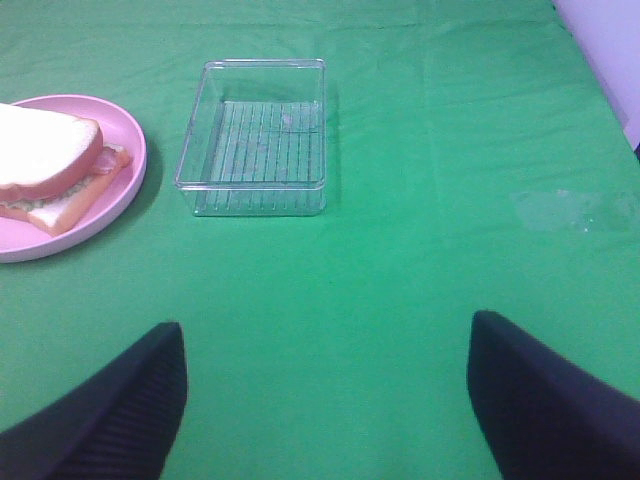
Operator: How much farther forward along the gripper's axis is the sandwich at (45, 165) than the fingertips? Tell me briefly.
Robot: Estimated 32.0 centimeters.
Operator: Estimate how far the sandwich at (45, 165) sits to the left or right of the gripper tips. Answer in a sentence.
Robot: It's 22.6 centimeters left.
